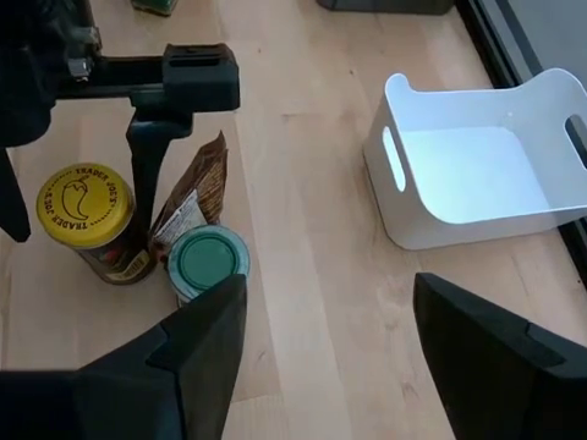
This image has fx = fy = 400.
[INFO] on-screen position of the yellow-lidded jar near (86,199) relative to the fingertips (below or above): Above
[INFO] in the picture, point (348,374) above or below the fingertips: Below
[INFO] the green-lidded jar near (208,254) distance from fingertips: 122 millimeters
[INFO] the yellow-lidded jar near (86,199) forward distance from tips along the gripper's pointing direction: 112 millimeters
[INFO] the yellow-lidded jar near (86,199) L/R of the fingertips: Left
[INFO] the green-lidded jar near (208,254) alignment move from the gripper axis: 56 millimeters to the left and 38 millimeters down
